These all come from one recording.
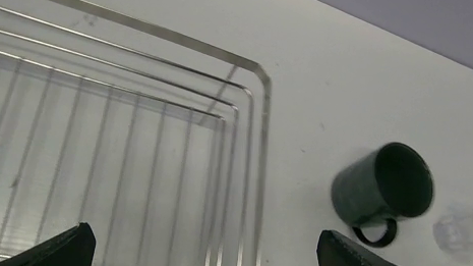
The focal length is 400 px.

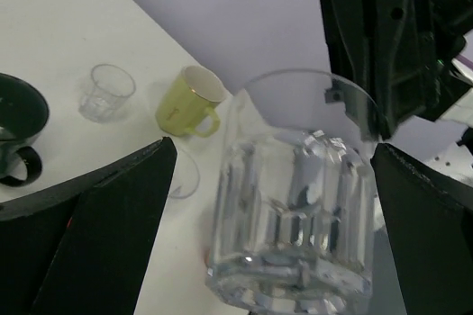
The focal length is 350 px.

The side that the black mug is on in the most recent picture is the left.
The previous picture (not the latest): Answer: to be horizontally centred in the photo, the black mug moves left.
